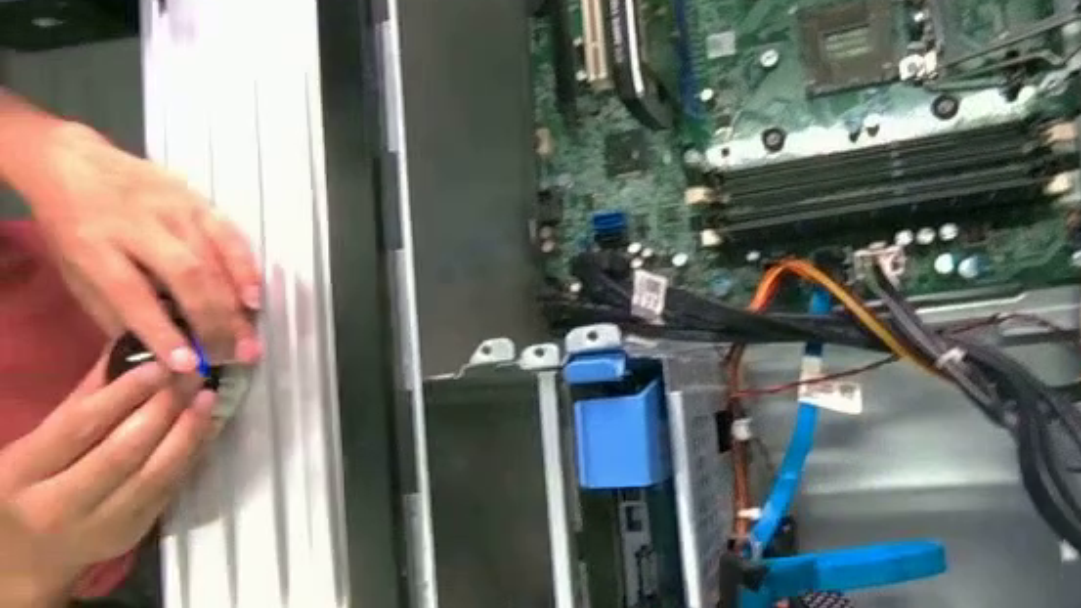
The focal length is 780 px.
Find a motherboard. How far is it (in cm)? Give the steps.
Location: (806, 49)
Opposite edges: (534, 74), (1078, 74)
Size in the image = 1078 - 534 = 544 px
Physical size ≈ 25.0 cm
Distance = focal length * physical size / size in the image = 780 * 25.0 / 544 = 35.8 cm
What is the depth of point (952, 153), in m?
0.33
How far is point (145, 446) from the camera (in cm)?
42.0
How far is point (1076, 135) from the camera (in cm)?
32.3
